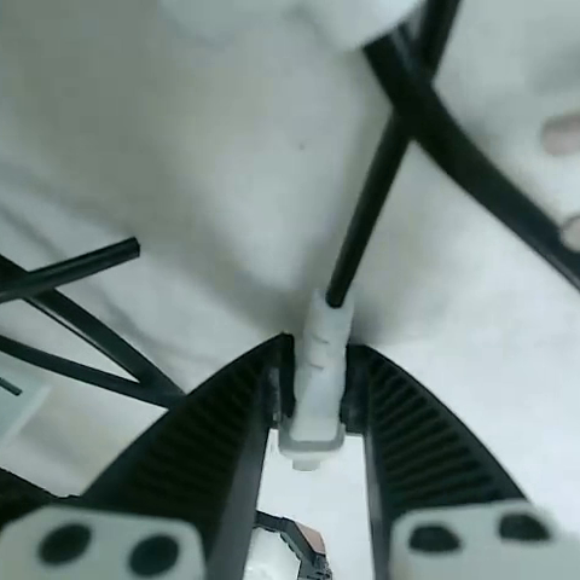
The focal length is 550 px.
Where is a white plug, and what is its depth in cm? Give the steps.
Location: (313, 434)
Opposite edges: (293, 377), (343, 387)
Size in pixels = sqrt((343 - 293)^2 + (387 - 377)^2) = 51 px
Physical size ≈ 1.1 cm
Depth = focal length * physical size / size in pixels = 550 * 1.1 / 51 = 11.9 cm
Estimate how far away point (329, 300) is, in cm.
10.7
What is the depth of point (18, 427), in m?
0.144
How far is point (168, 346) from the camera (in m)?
0.141
